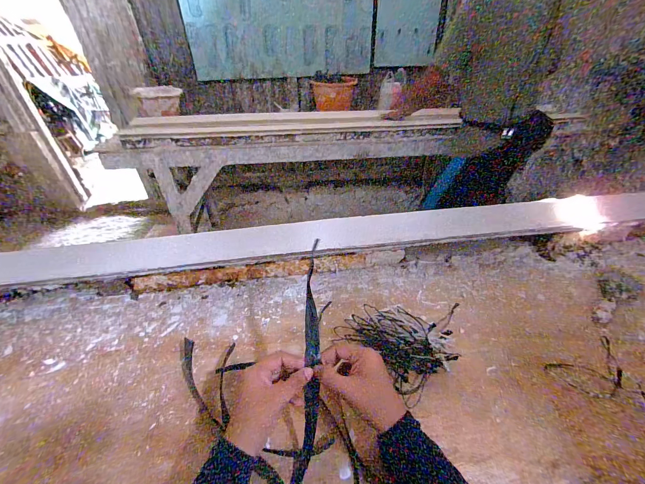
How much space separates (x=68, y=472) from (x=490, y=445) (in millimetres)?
527

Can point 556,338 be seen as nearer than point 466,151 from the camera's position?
Yes

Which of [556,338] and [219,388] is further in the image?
[556,338]

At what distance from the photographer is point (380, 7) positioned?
199.4 centimetres

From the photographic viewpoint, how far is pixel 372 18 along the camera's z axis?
2.038 metres

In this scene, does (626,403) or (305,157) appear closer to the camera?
(626,403)

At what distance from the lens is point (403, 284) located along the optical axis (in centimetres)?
60.2

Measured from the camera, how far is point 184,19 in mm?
1998

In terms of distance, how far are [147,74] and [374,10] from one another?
163.3cm

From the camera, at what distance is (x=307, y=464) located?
0.352 metres

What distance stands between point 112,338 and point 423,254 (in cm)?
62.6

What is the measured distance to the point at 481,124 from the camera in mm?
1011

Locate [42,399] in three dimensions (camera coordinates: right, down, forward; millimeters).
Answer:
(-405, 228, 421)

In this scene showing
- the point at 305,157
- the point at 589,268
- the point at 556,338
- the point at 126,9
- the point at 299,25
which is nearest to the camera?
the point at 556,338

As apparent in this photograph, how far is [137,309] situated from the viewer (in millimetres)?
556

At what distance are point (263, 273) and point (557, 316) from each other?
564 mm

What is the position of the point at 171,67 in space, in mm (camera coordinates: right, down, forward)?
(-1092, -1258, 2099)

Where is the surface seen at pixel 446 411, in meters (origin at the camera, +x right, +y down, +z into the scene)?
(0.174, 0.238, 0.408)

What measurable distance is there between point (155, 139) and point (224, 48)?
1.261m

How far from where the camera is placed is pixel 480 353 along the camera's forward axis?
477 millimetres

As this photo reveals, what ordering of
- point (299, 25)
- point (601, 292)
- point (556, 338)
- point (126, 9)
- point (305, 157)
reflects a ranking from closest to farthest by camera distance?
point (556, 338)
point (601, 292)
point (305, 157)
point (126, 9)
point (299, 25)

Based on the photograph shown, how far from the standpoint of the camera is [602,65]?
605mm

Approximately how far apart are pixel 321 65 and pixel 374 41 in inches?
16.84
